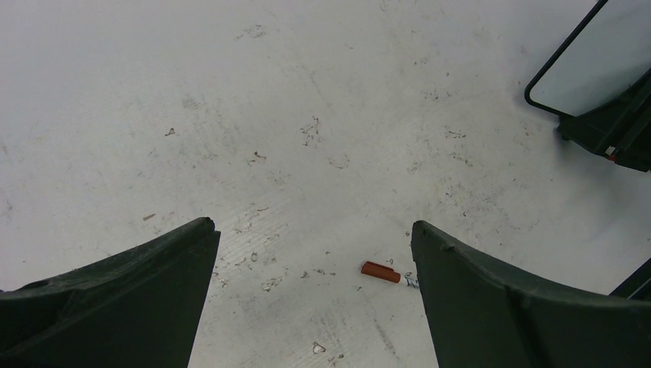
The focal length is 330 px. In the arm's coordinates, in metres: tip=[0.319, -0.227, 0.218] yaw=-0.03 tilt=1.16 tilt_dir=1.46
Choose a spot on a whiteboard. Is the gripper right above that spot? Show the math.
Whiteboard: at (599, 61)
Going straight down, the gripper lands at: (282, 255)
Error right in the picture ≈ 0.346 m
Error up in the picture ≈ 0.219 m
Picture right, in the arm's axes = (cos(yaw), sin(yaw)) = (cos(-0.03), sin(-0.03)) = (1.000, -0.030)
Picture up, in the arm's axes = (-sin(yaw), cos(yaw)) = (0.030, 1.000)
Move = error right × picture right + error up × picture up = 0.346 × (1.000, -0.030) + 0.219 × (0.030, 1.000) = (0.353, 0.209) m
New position = tip + move = (0.319, -0.227) + (0.353, 0.209) = (0.672, -0.018) m
Distance to move = √(0.353² + 0.209²) = 0.410 m
Lined up (within 0.02 m)? 0.410 ≥ 0.02, so no
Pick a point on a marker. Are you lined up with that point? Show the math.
Marker: at (374, 270)
Going straight down, the gripper lands at: (282, 255)
Error right in the picture ≈ 0.097 m
Error up in the picture ≈ -0.014 m
Picture right, in the arm's axes = (cos(yaw), sin(yaw)) = (cos(-0.03), sin(-0.03)) = (1.000, -0.030)
Picture up, in the arm's axes = (-sin(yaw), cos(yaw)) = (0.030, 1.000)
Move = error right × picture right + error up × picture up = 0.097 × (1.000, -0.030) + (-0.014) × (0.030, 1.000) = (0.097, -0.017) m
New position = tip + move = (0.319, -0.227) + (0.097, -0.017) = (0.416, -0.244) m
Distance to move = √(0.097² + (-0.017)²) = 0.098 m
Lined up (within 0.02 m)? 0.098 ≥ 0.02, so no
